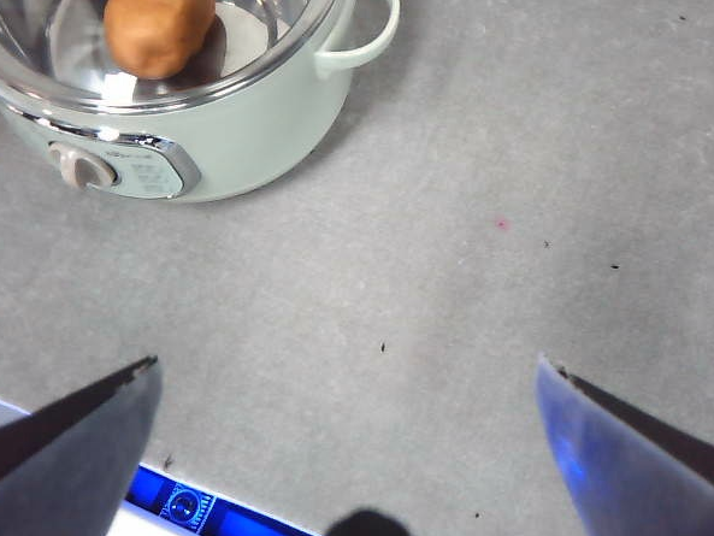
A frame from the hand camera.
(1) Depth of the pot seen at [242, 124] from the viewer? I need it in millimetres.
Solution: 319 millimetres
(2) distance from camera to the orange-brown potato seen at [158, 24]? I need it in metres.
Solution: 0.34 metres
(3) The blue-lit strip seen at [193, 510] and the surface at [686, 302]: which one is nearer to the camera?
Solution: The blue-lit strip seen at [193, 510]
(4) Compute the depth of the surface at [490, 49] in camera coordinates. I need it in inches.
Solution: 18 inches
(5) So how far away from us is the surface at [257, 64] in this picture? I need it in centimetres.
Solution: 30 centimetres
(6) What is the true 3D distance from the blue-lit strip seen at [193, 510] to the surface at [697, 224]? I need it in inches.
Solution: 19 inches
